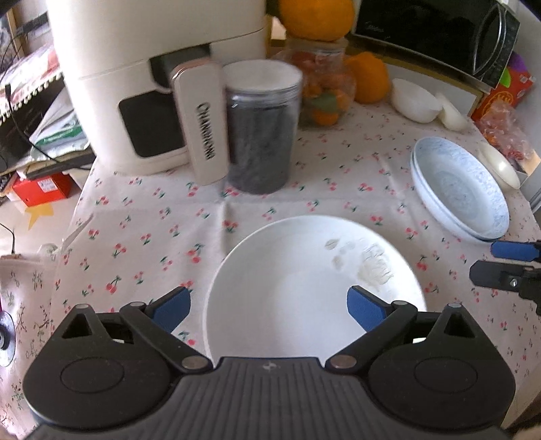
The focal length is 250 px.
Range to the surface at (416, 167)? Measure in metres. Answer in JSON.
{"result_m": 0.253}
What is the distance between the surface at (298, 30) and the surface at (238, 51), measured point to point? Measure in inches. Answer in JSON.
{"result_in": 3.5}
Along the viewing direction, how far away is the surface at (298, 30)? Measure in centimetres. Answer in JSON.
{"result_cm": 21.6}
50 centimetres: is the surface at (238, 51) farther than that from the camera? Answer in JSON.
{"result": false}
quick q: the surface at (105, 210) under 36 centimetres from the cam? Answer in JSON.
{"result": true}
